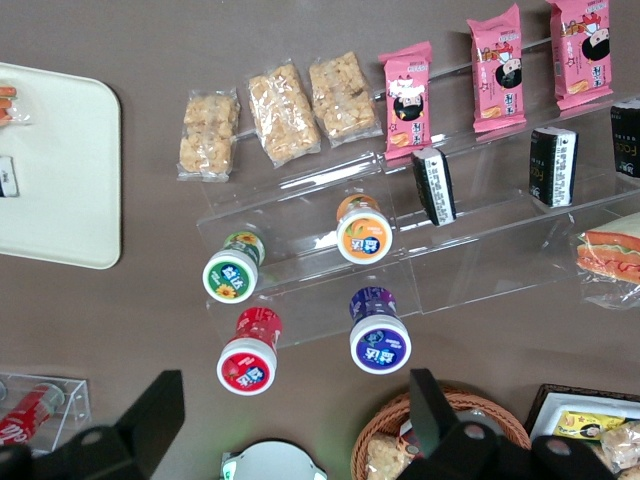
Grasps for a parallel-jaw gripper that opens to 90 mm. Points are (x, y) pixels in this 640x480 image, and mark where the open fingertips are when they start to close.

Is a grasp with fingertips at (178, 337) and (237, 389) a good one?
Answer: No

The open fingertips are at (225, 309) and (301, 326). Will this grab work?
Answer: No

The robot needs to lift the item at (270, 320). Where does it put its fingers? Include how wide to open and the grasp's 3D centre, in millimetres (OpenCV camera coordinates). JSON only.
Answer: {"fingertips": [[215, 342], [287, 364]], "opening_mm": 75, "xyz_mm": [-73, 114, 387]}

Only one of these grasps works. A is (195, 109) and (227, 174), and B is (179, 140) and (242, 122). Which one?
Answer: B

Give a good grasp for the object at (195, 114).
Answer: [[178, 131], [245, 139]]

